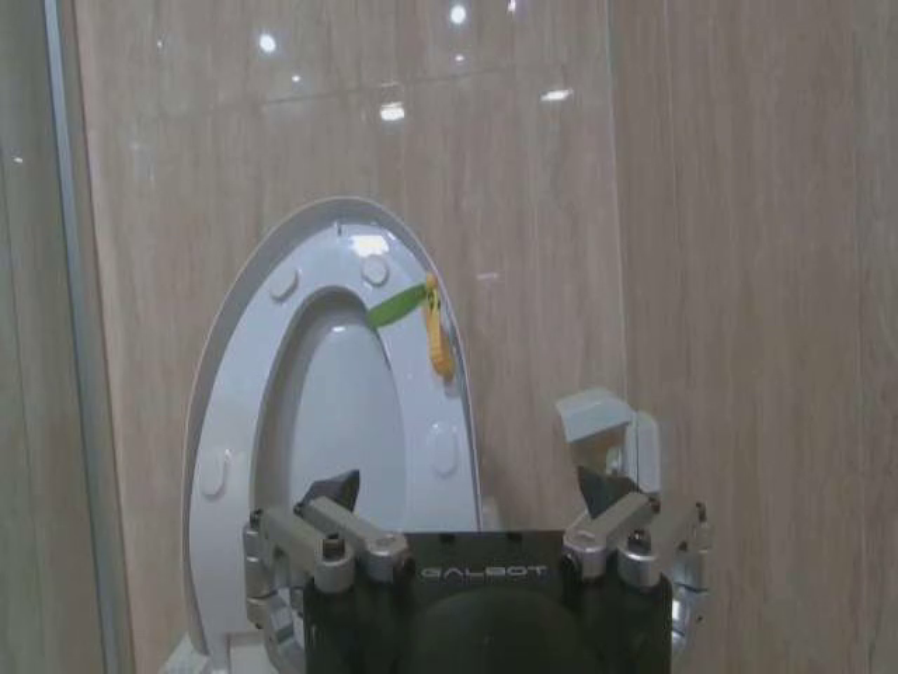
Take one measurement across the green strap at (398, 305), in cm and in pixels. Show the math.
Physical size ≈ 7.9 cm
Endpoints: (371, 321), (425, 291)
Apparent size = √((425 − 371)² + (321 − 291)²) = 62 px
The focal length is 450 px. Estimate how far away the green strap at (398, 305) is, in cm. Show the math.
Distance from the camera = focal length × physical size ÷ apparent size = 450 × 7.9 ÷ 62 = 57.3 cm
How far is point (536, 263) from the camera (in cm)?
89.6
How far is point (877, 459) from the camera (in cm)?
32.6
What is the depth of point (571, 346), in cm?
89.3
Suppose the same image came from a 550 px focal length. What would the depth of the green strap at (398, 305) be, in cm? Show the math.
Distance from the camera = focal length × physical size ÷ apparent size = 550 × 7.9 ÷ 62 = 70.1 cm
